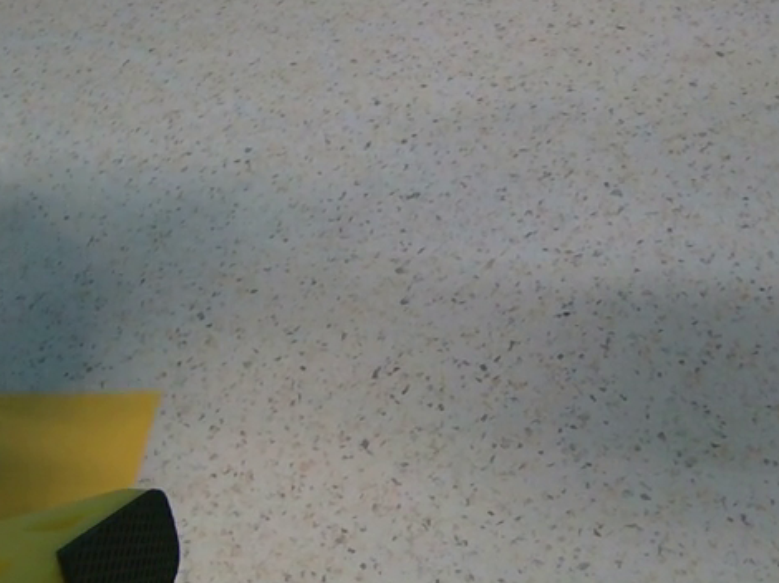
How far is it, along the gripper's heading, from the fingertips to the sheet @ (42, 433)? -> 6.6in
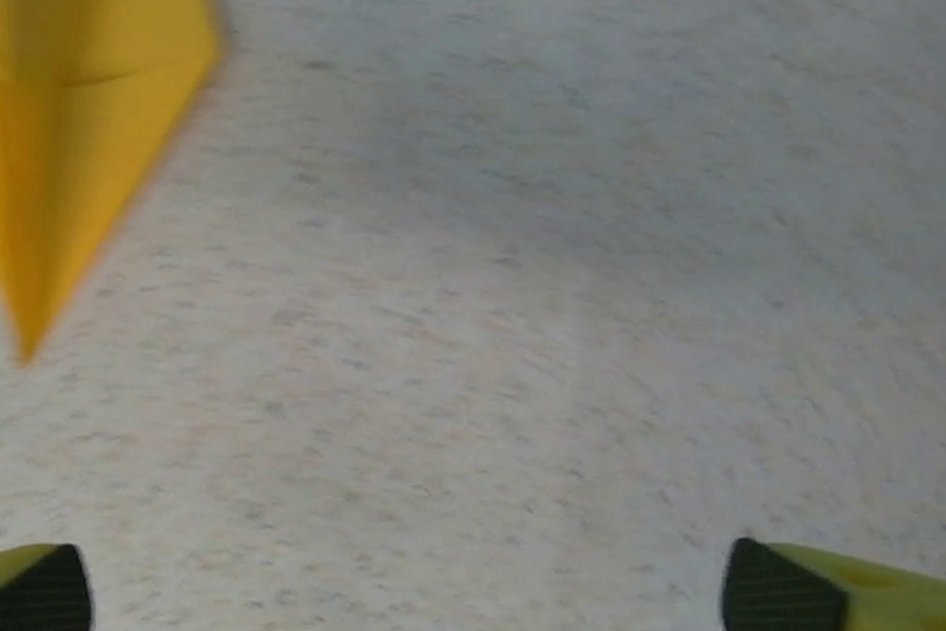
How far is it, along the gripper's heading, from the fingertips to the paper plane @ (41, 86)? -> 7.4in
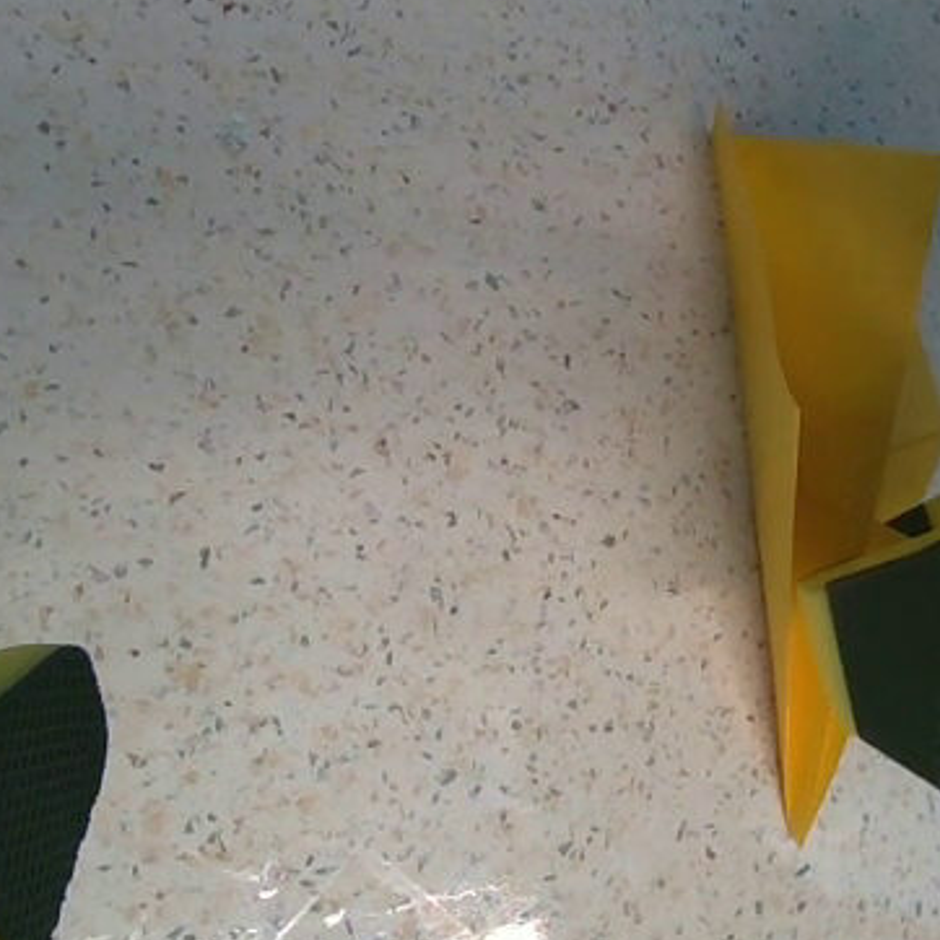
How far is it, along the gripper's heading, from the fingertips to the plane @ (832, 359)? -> 7.9in
